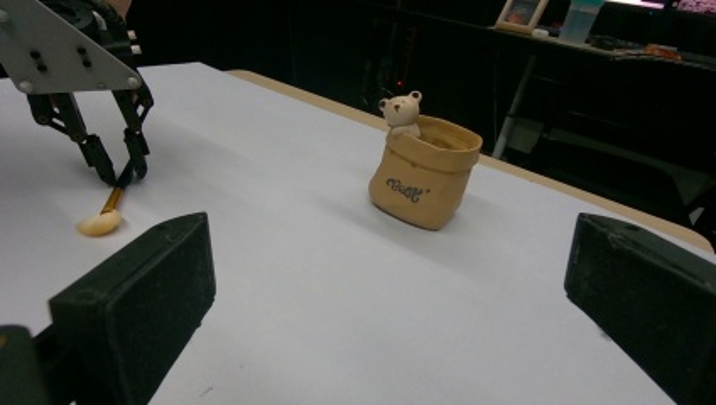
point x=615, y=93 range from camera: 84.7cm
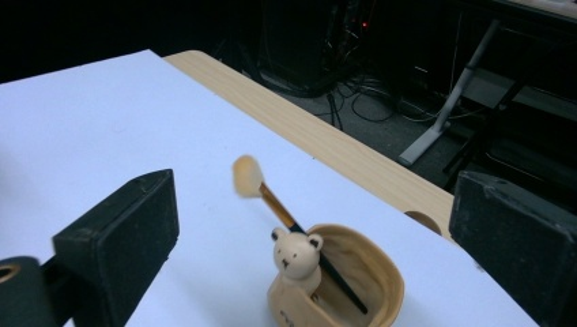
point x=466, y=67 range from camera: 130.7cm
